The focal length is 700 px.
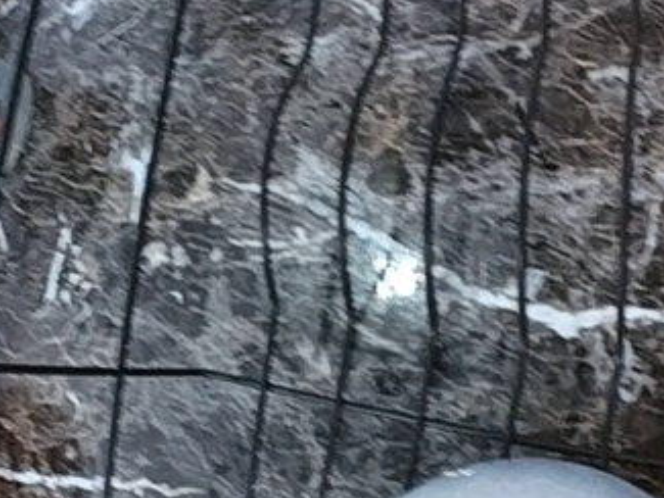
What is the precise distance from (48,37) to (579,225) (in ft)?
1.001

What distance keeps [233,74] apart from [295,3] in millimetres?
39

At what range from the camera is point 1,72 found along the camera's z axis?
0.341 m

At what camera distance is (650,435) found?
175 mm

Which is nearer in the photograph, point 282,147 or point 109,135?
point 282,147

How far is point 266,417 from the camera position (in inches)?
9.64

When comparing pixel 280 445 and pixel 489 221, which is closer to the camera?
pixel 489 221

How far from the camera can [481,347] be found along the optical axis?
0.206 m

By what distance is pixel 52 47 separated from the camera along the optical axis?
1.165 feet

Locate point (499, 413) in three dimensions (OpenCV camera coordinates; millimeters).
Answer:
(50, 48, 200)

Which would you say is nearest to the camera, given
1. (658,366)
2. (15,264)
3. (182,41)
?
(658,366)

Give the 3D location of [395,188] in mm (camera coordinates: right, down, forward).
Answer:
(21, -20, 230)

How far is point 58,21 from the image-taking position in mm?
357

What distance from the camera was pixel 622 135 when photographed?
0.191 metres

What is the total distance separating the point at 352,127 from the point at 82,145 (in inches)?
6.07

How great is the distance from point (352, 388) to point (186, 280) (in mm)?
86

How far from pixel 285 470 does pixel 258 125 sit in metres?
0.129

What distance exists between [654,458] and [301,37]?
19.1 centimetres

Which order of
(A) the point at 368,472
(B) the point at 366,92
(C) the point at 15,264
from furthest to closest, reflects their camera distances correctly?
(C) the point at 15,264 > (B) the point at 366,92 > (A) the point at 368,472

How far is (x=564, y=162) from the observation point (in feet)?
0.654

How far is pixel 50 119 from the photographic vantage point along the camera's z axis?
34.5cm

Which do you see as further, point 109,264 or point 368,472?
point 109,264

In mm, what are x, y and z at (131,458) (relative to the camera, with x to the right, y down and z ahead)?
(-83, 89, 278)
